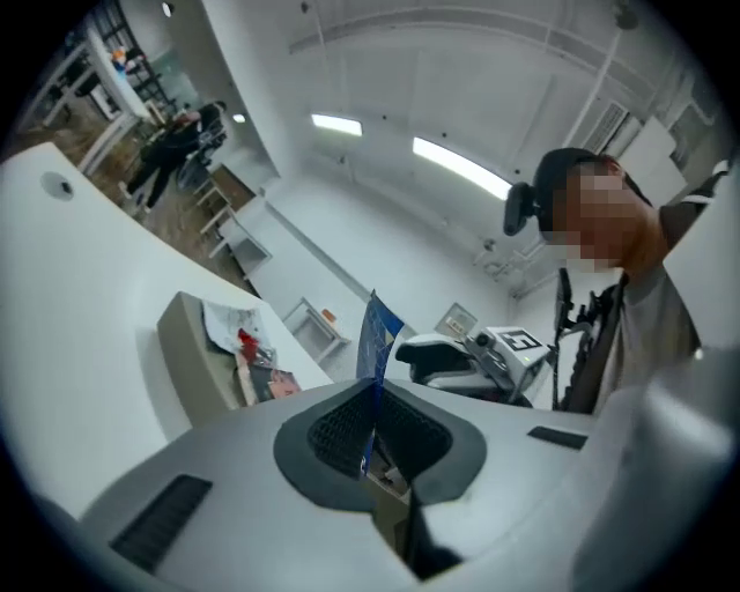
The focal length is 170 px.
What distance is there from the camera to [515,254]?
2.022 metres

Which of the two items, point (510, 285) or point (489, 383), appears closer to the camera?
point (489, 383)

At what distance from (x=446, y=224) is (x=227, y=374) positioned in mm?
2919

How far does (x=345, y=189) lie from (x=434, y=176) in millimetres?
1935

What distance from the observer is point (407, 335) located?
8.183ft

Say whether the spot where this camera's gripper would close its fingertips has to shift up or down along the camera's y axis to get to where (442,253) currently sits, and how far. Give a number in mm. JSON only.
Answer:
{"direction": "up", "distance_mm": 710}

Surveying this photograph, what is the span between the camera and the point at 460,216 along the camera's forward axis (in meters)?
2.480

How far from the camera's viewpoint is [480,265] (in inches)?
104.95

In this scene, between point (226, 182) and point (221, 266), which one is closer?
point (221, 266)

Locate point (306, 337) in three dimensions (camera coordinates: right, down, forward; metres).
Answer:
(-1.018, 0.678, 2.571)

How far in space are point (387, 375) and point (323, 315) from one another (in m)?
1.235

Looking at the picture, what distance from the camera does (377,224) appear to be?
3.037 m

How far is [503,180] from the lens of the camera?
127.3 centimetres

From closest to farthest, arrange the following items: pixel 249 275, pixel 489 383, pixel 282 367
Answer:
pixel 489 383
pixel 282 367
pixel 249 275

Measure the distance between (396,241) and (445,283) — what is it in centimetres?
109.0

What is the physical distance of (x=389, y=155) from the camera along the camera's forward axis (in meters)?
2.537

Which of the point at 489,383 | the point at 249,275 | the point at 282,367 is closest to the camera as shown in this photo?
the point at 489,383

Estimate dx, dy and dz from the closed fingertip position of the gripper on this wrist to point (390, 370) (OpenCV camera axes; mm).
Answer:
(237, 1044, 2247)

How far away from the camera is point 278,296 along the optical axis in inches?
110.46

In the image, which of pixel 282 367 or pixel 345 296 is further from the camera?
pixel 345 296

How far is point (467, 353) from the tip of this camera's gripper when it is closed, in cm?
15.6

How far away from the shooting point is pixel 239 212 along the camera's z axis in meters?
3.472

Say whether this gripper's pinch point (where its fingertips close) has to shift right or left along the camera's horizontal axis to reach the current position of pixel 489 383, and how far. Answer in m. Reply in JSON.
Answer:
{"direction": "right", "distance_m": 0.124}

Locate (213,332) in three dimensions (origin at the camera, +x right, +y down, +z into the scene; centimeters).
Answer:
(-17.9, 4.4, 15.4)

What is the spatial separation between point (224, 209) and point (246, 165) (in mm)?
2825

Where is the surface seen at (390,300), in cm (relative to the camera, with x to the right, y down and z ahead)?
(25.9, 10.2, 260.5)

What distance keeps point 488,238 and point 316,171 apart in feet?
13.388
